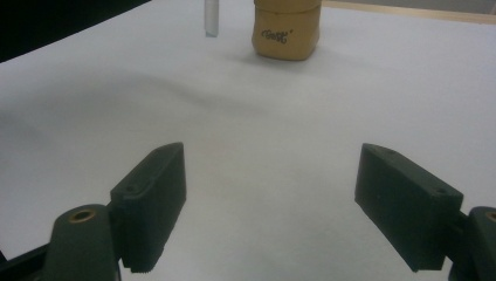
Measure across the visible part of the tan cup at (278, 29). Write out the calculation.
Physical span ≈ 7.5 cm
Opposite edges: (254, 29), (318, 29)
Span in pixels = 318 - 254 = 64 px
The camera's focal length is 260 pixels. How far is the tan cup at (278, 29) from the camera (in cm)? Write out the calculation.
Depth = focal length · physical span / span in pixels = 260 · 7.5 / 64 = 30.5 cm
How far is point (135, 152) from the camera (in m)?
0.227
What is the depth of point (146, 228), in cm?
6.7
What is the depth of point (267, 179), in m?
0.192
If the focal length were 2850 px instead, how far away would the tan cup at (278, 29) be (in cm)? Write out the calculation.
Depth = focal length · physical span / span in pixels = 2850 · 7.5 / 64 = 334.0 cm
